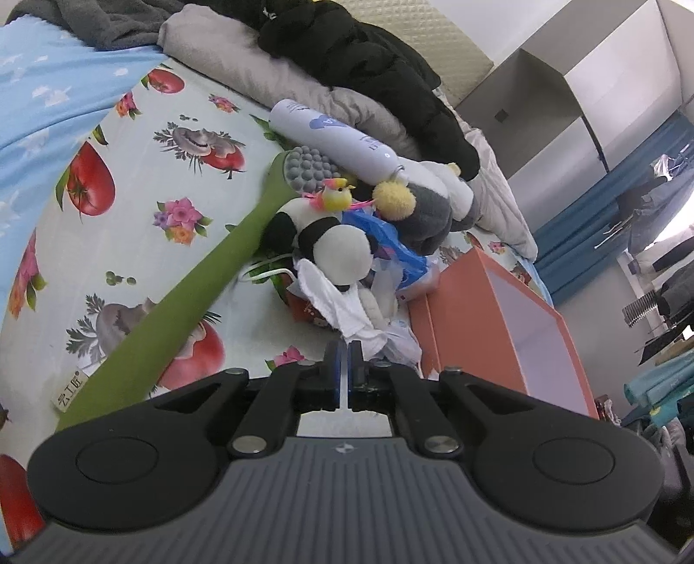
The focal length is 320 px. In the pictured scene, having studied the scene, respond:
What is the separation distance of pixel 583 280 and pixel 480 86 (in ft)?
5.38

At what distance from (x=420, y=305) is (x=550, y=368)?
318 millimetres

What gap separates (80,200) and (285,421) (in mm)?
257

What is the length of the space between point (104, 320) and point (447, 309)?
0.35 m

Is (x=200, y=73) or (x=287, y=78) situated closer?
(x=200, y=73)

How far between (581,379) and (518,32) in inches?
86.80

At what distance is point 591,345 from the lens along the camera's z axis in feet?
6.30

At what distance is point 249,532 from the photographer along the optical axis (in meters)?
0.04

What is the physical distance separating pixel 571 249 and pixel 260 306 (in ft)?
8.52

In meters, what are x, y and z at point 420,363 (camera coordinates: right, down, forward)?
(0.088, 0.108, 0.369)

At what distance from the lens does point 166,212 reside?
0.27 meters

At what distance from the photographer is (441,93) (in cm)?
120.0

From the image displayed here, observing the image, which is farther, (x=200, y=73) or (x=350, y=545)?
(x=200, y=73)

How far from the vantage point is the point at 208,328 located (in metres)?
0.24

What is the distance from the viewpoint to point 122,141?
0.868 ft

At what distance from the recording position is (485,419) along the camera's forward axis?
0.215 feet

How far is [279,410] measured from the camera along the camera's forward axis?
0.242 feet

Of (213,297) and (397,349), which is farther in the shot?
(397,349)

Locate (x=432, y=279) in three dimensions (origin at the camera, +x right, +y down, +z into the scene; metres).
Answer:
(0.106, 0.008, 0.394)

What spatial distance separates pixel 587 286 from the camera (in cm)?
207.3

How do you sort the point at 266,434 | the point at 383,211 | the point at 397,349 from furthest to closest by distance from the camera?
1. the point at 383,211
2. the point at 397,349
3. the point at 266,434

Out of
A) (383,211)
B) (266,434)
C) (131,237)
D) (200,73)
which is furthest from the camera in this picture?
(200,73)

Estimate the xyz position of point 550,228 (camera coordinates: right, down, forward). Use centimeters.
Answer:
(169.5, -37.0, 230.6)
